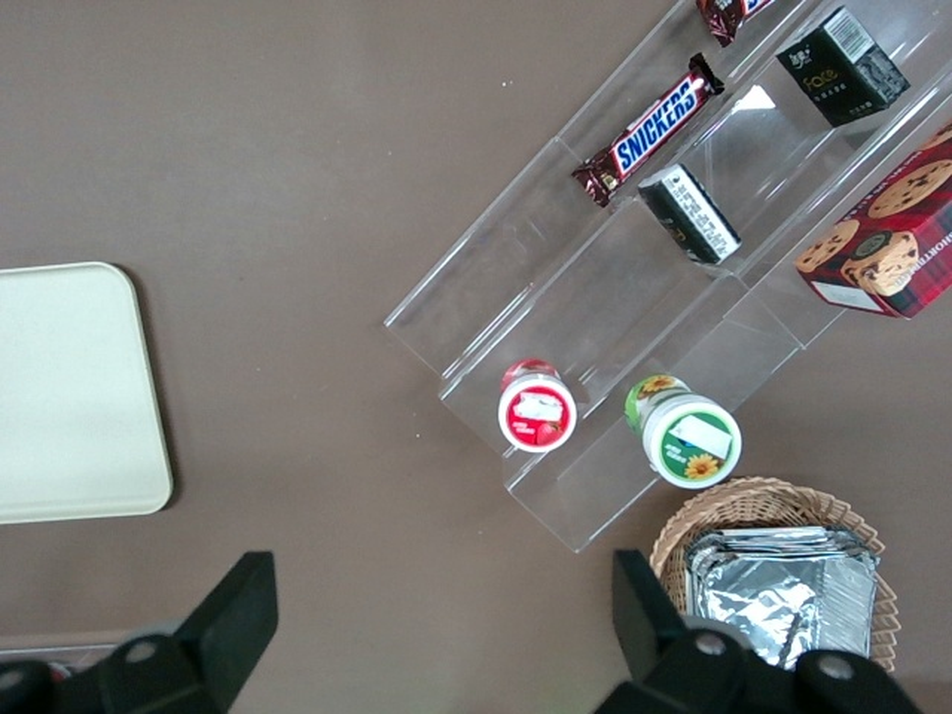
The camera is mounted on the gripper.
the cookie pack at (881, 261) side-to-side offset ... Right 23.3 centimetres
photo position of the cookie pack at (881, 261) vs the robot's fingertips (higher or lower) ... Higher
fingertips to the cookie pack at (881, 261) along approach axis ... 17.8 centimetres
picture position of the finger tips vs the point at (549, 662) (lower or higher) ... Higher
